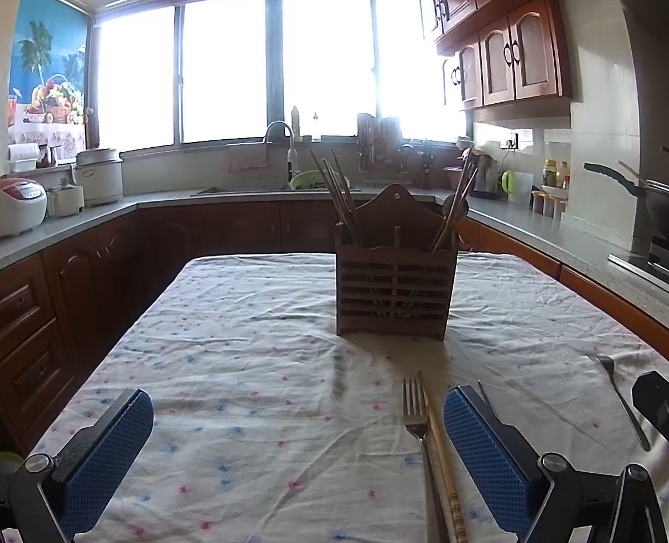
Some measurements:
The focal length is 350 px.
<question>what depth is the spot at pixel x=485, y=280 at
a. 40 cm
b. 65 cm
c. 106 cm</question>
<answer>b</answer>
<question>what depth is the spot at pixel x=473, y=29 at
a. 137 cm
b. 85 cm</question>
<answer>a</answer>
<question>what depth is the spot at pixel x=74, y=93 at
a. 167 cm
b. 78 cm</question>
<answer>a</answer>
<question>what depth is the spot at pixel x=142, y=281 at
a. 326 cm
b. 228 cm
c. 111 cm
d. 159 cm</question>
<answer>d</answer>
